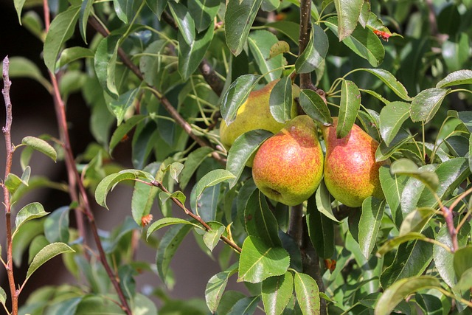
Could you estimate how far the green leaf at (59, 35) is from the camera?
1) 197.9 cm 2) 100.3 cm
Answer: 2) 100.3 cm
Looking at this photo, what's the depth of the thin twig at (192, 214)?
1) 119.3 cm 2) 80.8 cm 3) 176.1 cm
Answer: 2) 80.8 cm
Camera distance of the fruit cluster at (305, 156)?
1) 133.5 cm 2) 53.3 cm 3) 84.4 cm
Answer: 3) 84.4 cm
please estimate depth for the green pear at (290, 162)
1) 45.6 cm 2) 83.6 cm
Answer: 2) 83.6 cm
depth from camera for the spot at pixel (94, 168)
1) 125.7 cm 2) 276.3 cm 3) 57.1 cm 4) 607.7 cm
Answer: 1) 125.7 cm
How far back from the lens is the spot at pixel (317, 250)?
1) 156.2 cm 2) 90.7 cm 3) 52.7 cm 4) 268.9 cm
Answer: 2) 90.7 cm
